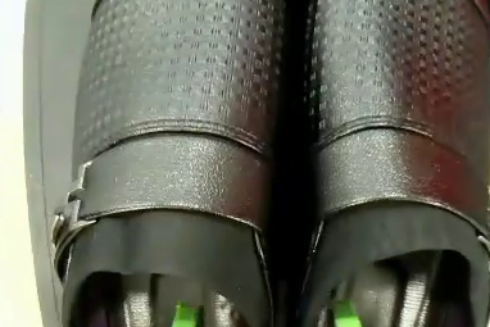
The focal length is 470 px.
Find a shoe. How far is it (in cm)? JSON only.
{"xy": [163, 217], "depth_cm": 11.2}
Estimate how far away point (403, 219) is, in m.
0.115
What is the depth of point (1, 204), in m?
0.300
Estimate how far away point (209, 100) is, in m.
0.135
